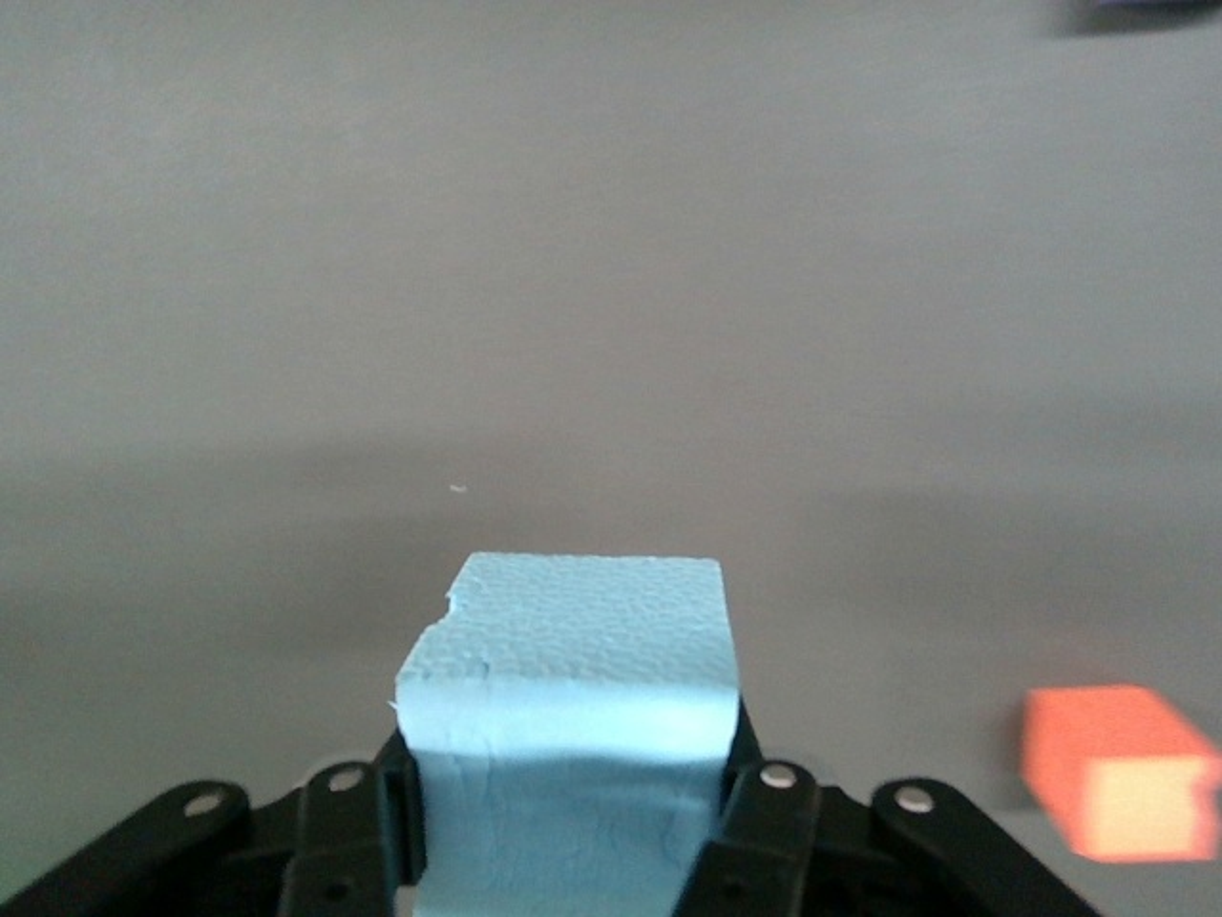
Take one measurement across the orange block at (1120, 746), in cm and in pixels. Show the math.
Physical size ≈ 9.2 cm
Edges: (1120, 684), (1120, 862)
Apparent size = 862 − 684 = 178 px
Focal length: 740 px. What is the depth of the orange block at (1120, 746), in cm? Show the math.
Depth = focal length × physical size ÷ apparent size = 740 × 9.2 ÷ 178 = 38.2 cm
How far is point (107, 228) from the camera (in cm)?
37.6
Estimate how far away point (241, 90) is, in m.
0.354
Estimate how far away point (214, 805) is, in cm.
10.9
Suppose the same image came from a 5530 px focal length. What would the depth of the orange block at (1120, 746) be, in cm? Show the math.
Depth = focal length × physical size ÷ apparent size = 5530 × 9.2 ÷ 178 = 285.8 cm
